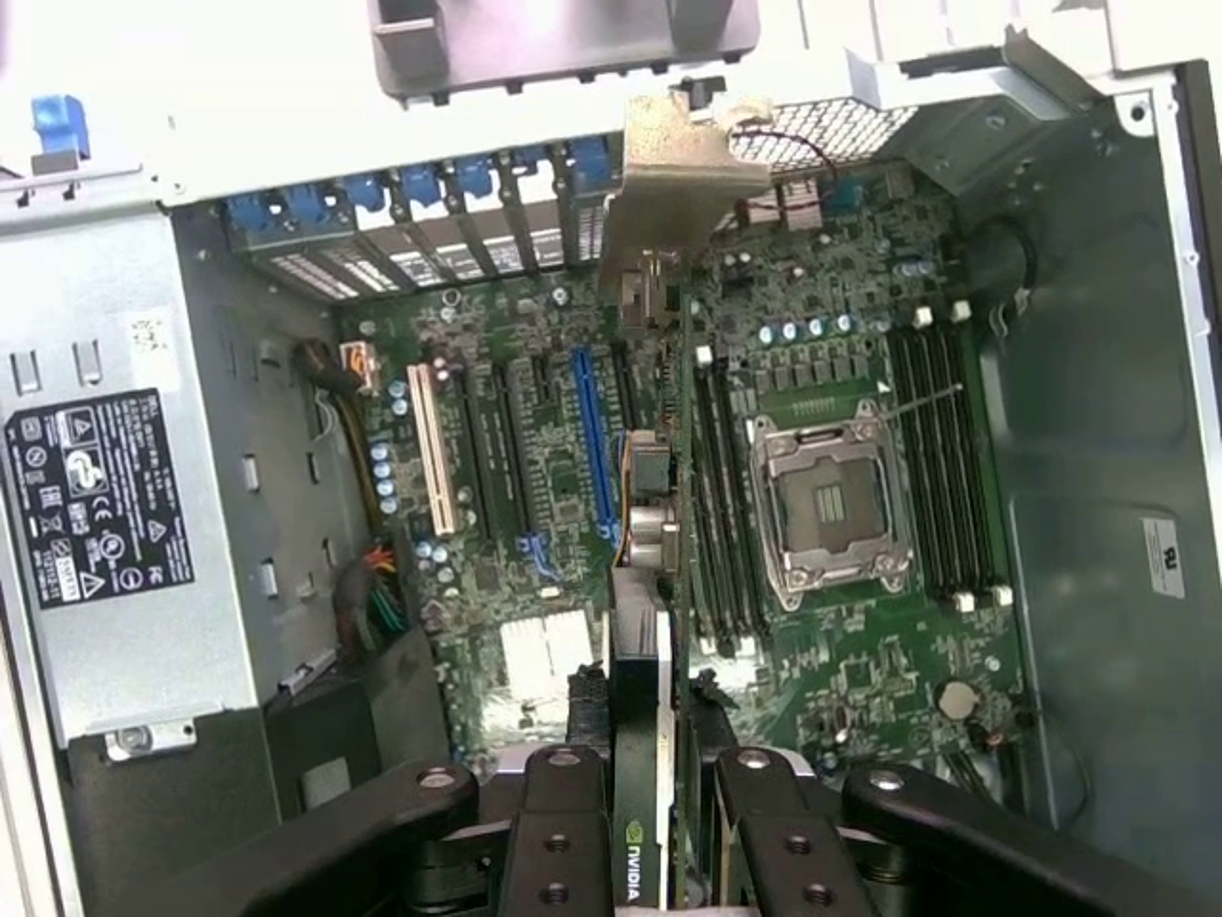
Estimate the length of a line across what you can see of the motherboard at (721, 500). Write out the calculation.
Physical size ≈ 31.0 cm
Opposite edges: (404, 571), (987, 441)
Size in the image = √((987 − 404)² + (571 − 441)²) = 597 px
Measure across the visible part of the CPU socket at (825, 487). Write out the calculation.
Physical size ≈ 8.2 cm
Opposite edges: (816, 428), (842, 583)
Size in the image = √((842 − 816)² + (583 − 428)²) = 157 px
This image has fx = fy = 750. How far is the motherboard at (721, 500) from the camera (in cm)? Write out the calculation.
Depth = focal length × physical size / size in the image = 750 × 31.0 / 597 = 38.9 cm
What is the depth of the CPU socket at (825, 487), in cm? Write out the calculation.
Depth = focal length × physical size / size in the image = 750 × 8.2 / 157 = 39.2 cm
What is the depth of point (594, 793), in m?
0.099
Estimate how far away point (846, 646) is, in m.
0.395
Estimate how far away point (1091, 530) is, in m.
0.330
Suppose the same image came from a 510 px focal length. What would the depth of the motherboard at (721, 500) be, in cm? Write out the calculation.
Depth = focal length × physical size / size in the image = 510 × 31.0 / 597 = 26.5 cm
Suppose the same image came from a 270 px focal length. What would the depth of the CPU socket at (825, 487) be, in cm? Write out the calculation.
Depth = focal length × physical size / size in the image = 270 × 8.2 / 157 = 14.1 cm
